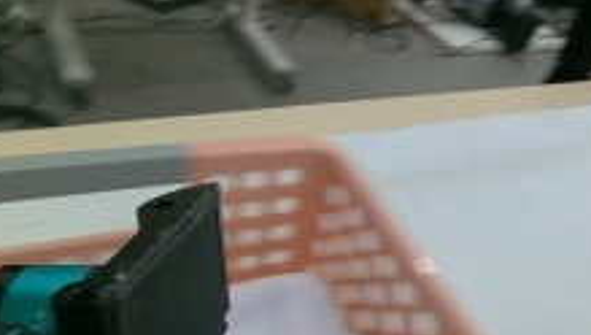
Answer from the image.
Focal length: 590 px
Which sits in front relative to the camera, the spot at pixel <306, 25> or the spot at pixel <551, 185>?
the spot at pixel <551, 185>
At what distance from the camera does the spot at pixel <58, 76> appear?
166.2 centimetres
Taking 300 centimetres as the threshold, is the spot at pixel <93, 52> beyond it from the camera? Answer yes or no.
no
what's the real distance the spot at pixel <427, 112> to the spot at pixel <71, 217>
31.4 centimetres
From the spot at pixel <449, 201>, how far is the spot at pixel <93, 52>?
164.7 centimetres
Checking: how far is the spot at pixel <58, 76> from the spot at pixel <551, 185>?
150.3 centimetres
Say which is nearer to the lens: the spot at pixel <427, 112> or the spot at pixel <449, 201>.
the spot at pixel <449, 201>
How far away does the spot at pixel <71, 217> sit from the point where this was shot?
32.8 centimetres
